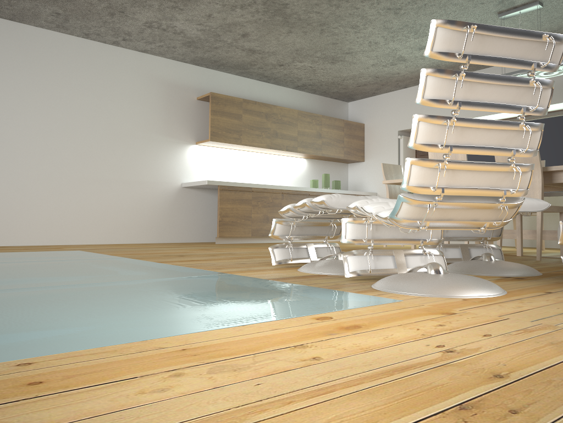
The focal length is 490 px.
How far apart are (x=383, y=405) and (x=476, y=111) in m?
6.82

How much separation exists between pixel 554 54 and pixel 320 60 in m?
4.94

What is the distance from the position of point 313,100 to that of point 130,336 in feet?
24.2

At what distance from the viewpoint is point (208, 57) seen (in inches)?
253

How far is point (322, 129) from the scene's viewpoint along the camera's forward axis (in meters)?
7.78

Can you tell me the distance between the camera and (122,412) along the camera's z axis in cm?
69

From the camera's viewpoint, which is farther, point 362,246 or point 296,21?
point 362,246

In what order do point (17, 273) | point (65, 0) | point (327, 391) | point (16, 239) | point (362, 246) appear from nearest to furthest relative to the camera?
1. point (327, 391)
2. point (17, 273)
3. point (65, 0)
4. point (16, 239)
5. point (362, 246)

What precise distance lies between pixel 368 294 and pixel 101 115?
494cm

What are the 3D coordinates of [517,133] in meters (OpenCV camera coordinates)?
(0.89, -0.24, 1.84)

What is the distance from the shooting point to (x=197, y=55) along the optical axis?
6366mm

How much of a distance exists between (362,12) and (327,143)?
3.00 meters

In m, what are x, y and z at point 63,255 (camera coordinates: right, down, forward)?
(-1.71, 0.46, 3.83)

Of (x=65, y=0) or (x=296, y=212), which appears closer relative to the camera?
(x=296, y=212)

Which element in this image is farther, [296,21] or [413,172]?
[296,21]

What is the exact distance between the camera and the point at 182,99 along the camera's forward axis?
6.63 metres

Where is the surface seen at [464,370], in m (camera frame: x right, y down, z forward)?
(0.34, 0.32, 0.91)

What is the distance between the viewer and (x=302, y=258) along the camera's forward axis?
3.05 meters

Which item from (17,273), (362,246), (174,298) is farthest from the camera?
(362,246)

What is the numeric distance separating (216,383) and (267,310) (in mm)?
688

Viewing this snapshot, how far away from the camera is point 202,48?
6.12 meters

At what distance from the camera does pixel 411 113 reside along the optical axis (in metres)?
7.70

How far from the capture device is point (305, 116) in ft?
24.8
